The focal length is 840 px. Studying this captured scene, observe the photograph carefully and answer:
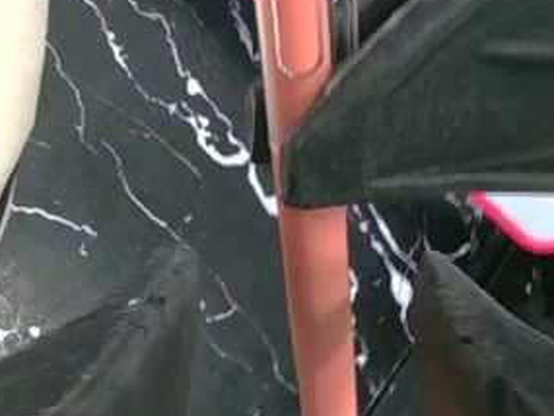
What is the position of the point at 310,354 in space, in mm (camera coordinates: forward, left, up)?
(155, -6, -27)

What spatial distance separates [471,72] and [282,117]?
0.030 metres

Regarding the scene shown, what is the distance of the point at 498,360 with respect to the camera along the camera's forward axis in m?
0.092

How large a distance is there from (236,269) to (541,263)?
0.694ft

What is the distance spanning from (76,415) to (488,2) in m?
0.083

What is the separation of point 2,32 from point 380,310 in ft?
0.835

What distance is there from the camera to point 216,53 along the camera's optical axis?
37.7cm

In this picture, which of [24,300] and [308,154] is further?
[24,300]

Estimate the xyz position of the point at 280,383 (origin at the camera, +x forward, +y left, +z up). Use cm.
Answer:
(38.2, -0.2, -7.9)

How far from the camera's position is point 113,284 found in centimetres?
33.5

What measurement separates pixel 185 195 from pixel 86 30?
0.260 feet

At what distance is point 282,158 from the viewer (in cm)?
12.8

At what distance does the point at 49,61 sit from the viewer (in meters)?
0.327

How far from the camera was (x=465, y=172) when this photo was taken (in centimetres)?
13.6

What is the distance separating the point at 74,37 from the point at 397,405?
238 mm

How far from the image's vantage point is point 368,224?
426mm

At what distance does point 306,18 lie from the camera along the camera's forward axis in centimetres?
11.8

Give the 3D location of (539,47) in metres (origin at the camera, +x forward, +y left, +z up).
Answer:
(0.126, -0.040, 0.025)

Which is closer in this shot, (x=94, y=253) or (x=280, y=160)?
(x=280, y=160)

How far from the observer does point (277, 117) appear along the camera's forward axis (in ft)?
0.424
